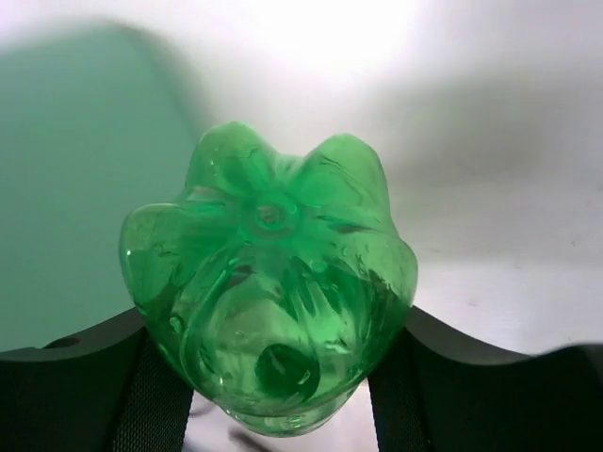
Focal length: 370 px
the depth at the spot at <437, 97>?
Close to 19.7 cm.
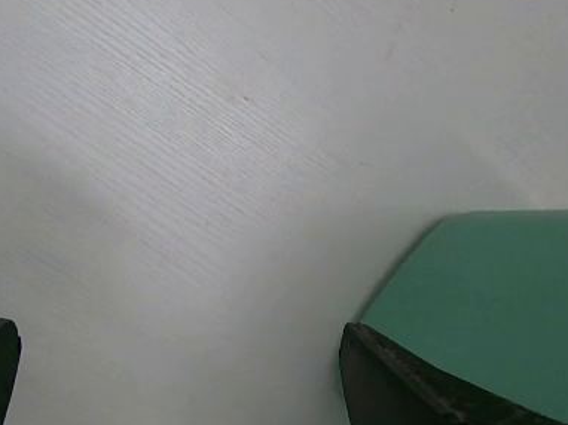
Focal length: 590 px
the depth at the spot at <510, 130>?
Close to 47.6 cm.
